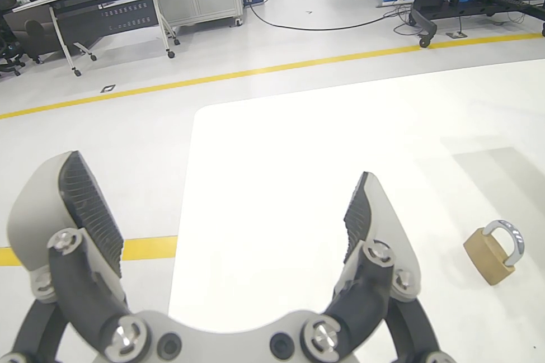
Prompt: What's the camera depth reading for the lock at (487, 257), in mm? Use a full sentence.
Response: The estimated depth of the lock at (487, 257) from the camera is 239 mm.

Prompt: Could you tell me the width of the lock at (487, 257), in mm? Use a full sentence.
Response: Measured across, the lock at (487, 257) comes to 51 mm.

